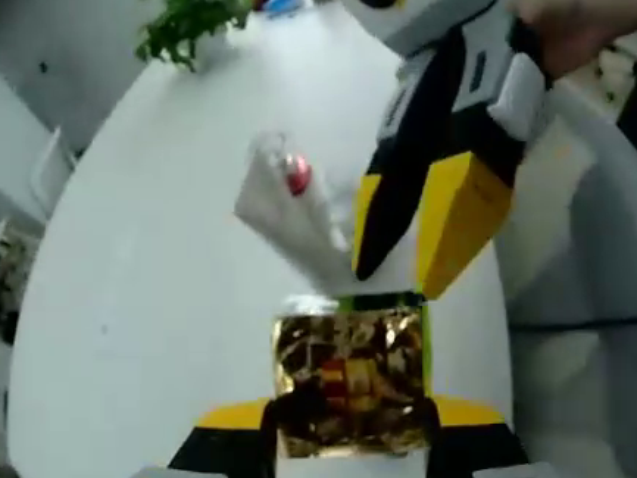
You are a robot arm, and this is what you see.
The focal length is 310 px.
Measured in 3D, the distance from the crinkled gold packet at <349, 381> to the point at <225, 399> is 278 millimetres.
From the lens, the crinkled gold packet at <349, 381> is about 113 millimetres away.
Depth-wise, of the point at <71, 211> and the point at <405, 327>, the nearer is the point at <405, 327>.
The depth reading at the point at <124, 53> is 1995 millimetres.
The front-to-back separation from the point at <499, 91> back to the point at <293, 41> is 673 millimetres.
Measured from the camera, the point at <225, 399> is 324 millimetres away.
